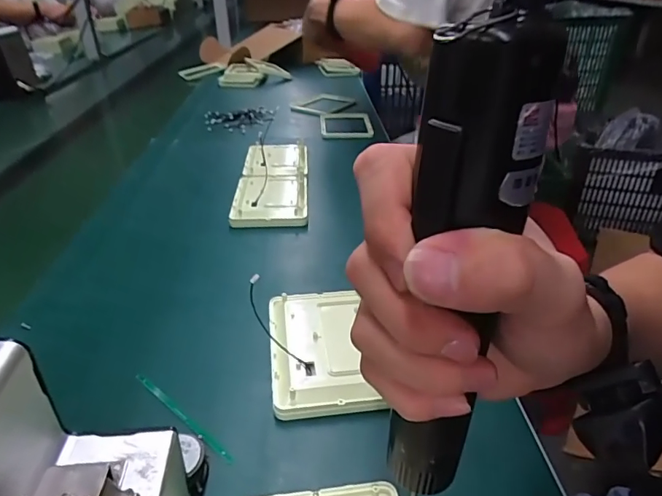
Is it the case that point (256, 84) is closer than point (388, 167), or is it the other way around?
point (388, 167)

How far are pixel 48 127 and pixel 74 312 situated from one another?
0.946 meters

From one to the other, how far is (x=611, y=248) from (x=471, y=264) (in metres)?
1.319

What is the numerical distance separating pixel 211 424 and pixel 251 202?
32.7cm

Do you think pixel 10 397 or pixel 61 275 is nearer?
pixel 10 397

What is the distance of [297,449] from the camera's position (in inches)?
12.85

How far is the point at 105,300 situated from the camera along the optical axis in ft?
1.547

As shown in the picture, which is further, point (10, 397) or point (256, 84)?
point (256, 84)

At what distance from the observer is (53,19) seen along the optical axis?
210.8 centimetres

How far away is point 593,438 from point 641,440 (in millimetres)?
20

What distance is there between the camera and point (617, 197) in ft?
5.642

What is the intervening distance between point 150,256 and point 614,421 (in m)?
0.472

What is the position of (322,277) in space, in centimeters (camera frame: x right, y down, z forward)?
(-0.9, 3.2, 50.9)

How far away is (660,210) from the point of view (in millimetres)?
1654

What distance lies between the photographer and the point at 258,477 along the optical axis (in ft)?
1.009

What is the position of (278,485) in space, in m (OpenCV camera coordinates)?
(-0.034, 0.154, 0.303)

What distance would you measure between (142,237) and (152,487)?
1.326ft

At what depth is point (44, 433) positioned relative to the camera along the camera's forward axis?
0.236 m

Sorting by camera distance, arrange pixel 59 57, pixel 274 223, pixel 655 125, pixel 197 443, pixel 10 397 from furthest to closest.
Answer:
pixel 655 125 → pixel 59 57 → pixel 274 223 → pixel 197 443 → pixel 10 397

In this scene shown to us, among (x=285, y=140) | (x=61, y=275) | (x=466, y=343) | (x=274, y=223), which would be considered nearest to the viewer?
(x=466, y=343)

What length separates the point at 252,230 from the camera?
580 millimetres

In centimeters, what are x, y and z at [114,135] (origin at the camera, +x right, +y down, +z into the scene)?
(-81.1, -42.4, 175.7)

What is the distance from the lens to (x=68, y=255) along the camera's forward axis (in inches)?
20.79
